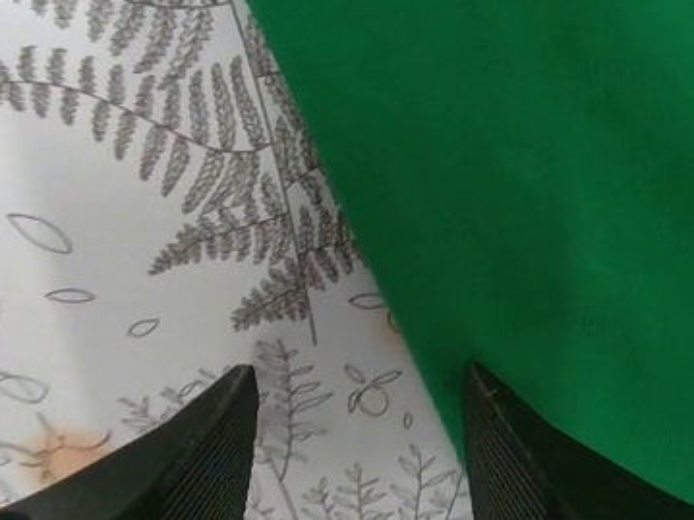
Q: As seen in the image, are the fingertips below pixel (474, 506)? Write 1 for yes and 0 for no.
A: 0
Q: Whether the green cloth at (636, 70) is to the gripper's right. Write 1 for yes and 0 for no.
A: 1
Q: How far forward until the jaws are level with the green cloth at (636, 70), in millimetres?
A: 31
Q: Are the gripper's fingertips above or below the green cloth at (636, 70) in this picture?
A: below
